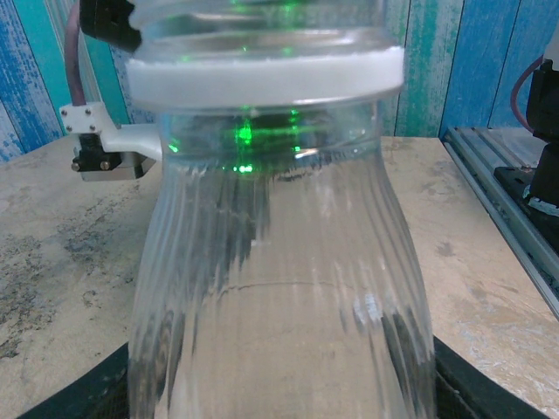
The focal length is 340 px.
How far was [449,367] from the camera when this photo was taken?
2.56 inches

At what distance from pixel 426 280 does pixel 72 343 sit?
27.2cm

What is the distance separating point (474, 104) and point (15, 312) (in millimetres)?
705

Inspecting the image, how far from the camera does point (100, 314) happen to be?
0.851 feet

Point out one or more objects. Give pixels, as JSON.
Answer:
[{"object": "clear bottle", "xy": [279, 262]}]

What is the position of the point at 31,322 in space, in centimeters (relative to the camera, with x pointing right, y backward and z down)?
(-18.8, -25.5, 8.5)

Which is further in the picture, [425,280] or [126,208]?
[126,208]

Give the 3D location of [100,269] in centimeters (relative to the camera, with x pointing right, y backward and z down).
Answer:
(-16.5, -30.8, 5.4)

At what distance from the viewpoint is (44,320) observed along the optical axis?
25.6 centimetres

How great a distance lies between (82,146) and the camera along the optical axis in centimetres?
20.8

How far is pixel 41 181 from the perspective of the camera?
19.08 inches

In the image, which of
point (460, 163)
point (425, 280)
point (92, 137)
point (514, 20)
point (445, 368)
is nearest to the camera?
point (445, 368)

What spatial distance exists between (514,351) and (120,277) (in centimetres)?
30.4

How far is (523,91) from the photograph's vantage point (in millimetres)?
575

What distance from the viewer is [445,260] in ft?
0.984

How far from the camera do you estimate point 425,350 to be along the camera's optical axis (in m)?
0.073

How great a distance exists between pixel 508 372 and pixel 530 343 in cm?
3.2

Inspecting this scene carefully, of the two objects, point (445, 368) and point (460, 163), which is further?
point (460, 163)
